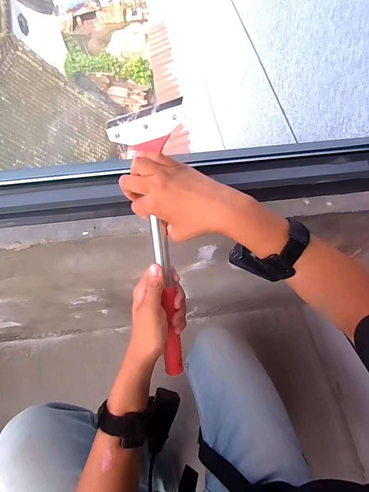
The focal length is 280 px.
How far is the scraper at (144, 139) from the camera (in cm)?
35.2
